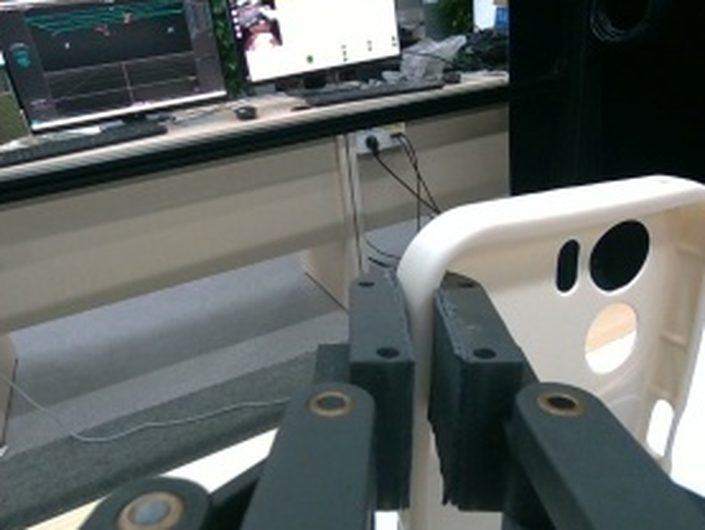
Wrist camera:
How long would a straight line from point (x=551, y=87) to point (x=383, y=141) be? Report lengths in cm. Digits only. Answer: 53.1
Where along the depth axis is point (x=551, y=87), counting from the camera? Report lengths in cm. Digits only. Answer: 140.1
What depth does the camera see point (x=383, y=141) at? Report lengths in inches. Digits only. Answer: 68.2
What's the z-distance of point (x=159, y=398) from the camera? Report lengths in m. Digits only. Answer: 1.702
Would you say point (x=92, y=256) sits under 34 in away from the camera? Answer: no
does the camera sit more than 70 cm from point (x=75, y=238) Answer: yes
